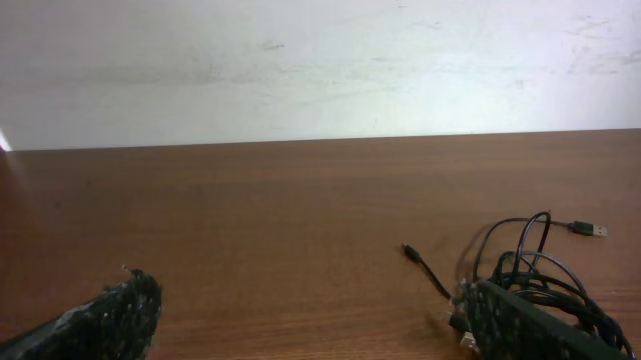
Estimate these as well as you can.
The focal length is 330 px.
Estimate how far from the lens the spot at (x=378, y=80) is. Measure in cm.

About 58.1 cm.

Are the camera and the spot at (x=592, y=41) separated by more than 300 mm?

Yep

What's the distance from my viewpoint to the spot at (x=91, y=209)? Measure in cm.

Estimated at 43.3 cm.

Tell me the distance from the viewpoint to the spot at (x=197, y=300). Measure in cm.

30.2 cm from the camera.

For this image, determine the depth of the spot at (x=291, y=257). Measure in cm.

35.0 cm from the camera.

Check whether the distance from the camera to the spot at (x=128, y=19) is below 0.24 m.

Nope

